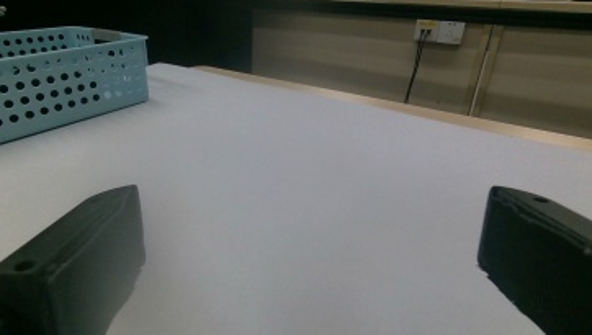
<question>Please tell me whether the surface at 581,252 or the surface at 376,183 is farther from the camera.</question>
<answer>The surface at 376,183.</answer>
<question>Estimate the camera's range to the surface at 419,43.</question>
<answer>1.408 metres.</answer>
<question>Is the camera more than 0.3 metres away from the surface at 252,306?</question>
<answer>No.</answer>
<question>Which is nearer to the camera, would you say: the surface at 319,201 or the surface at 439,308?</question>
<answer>The surface at 439,308.</answer>
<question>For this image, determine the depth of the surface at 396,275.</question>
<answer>0.211 metres.</answer>
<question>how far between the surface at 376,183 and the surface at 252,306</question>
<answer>0.157 metres.</answer>
